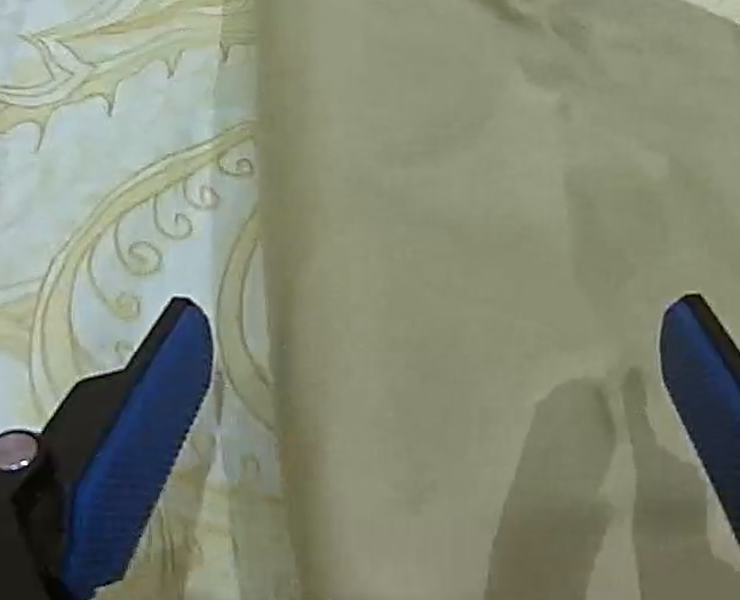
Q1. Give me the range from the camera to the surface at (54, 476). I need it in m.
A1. 0.078

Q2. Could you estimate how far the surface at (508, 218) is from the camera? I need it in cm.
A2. 14.9

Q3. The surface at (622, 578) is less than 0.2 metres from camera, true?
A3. yes

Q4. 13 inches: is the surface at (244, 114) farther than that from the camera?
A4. no

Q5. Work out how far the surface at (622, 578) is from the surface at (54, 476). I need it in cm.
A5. 9.5

